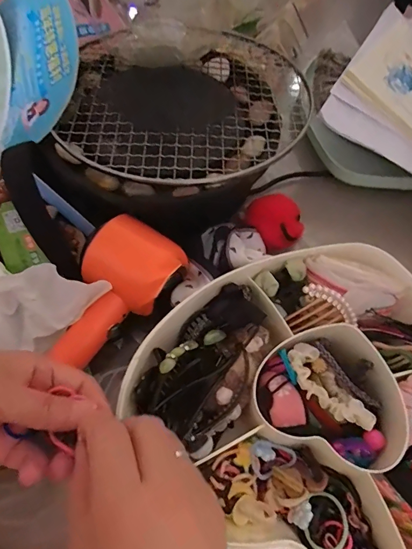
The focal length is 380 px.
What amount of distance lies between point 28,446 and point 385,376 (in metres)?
0.259

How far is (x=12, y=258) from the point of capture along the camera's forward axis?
33.8 centimetres

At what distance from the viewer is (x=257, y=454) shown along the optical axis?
29.2 centimetres

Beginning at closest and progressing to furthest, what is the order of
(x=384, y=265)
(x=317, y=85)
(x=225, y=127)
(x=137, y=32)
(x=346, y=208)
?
1. (x=384, y=265)
2. (x=225, y=127)
3. (x=137, y=32)
4. (x=346, y=208)
5. (x=317, y=85)

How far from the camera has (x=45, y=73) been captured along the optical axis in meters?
0.376

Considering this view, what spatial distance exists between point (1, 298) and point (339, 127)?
1.225ft

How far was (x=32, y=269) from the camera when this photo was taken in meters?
0.300

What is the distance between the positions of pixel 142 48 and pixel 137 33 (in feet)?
0.047

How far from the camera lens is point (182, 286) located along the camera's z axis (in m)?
0.351

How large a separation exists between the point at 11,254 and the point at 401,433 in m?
0.343

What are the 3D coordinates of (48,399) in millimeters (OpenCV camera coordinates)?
(-93, 74, 227)

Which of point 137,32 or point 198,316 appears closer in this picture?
point 198,316

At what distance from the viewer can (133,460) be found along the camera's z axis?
180mm

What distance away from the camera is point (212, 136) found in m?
0.360

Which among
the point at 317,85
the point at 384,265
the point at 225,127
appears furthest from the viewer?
the point at 317,85

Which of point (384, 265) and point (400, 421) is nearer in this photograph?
point (400, 421)

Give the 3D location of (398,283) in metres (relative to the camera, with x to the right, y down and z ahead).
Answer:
(0.166, 0.008, 0.331)

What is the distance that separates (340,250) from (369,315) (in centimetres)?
6.5

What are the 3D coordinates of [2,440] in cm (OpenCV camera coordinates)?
(-12.5, 10.2, 23.7)

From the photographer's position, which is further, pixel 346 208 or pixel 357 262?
pixel 346 208

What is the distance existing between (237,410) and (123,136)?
260 mm

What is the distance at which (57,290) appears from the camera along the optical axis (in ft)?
1.026

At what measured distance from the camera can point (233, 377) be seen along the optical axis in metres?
0.297
